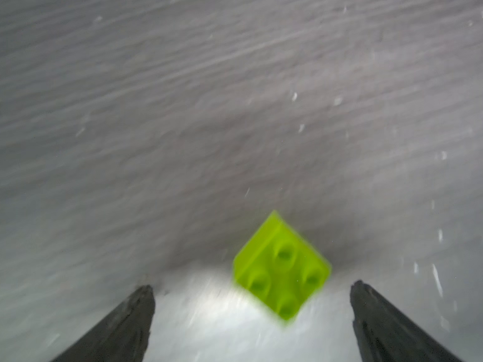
Q1. Tell me how far the end effector's fingertips are from the lime green brick. Reply in plain English.
A1. Straight-line range from the fingertips to the lime green brick: 24 mm.

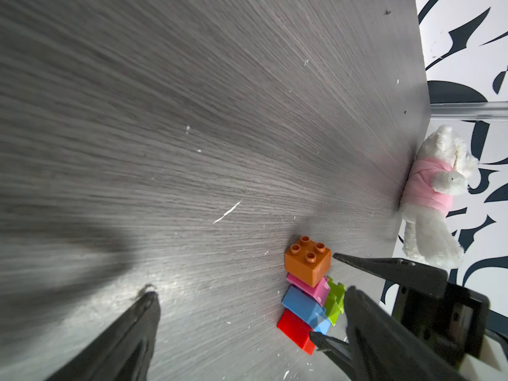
Q2. Tell me how far the end effector's fingertips are from the pink brick at pixel (319, 291). Reply in plain English.
A2. Straight-line range from the fingertips to the pink brick at pixel (319, 291): 129 mm.

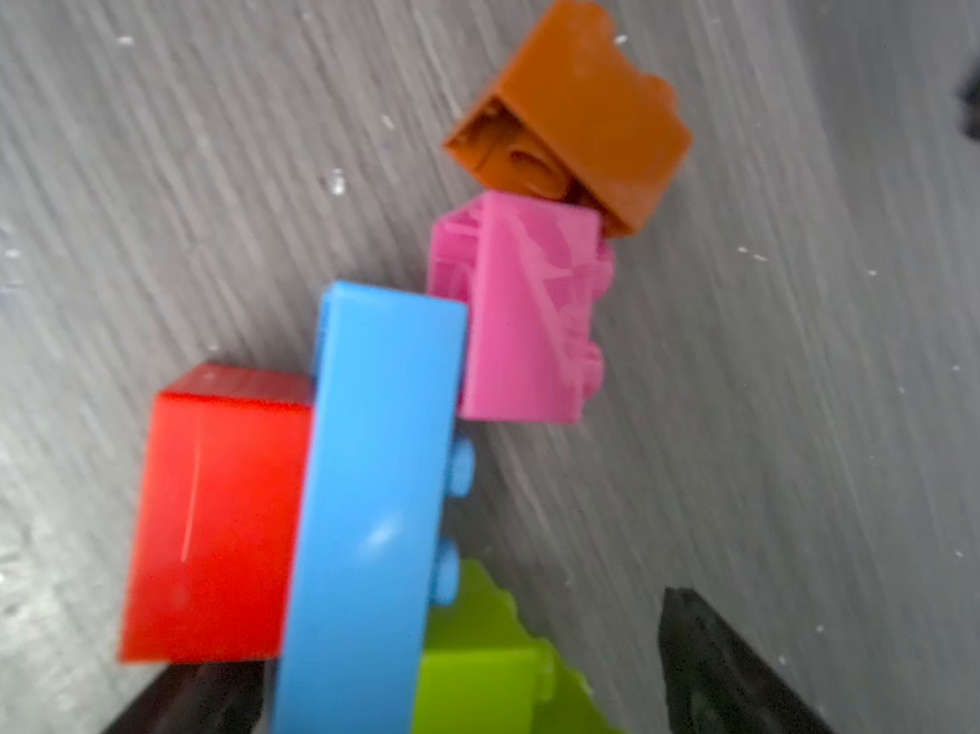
Q3. Tell me how far the end effector's fingertips are from the lego at pixel (571, 133). Reply in plain English.
A3. Straight-line range from the fingertips to the lego at pixel (571, 133): 78 mm.

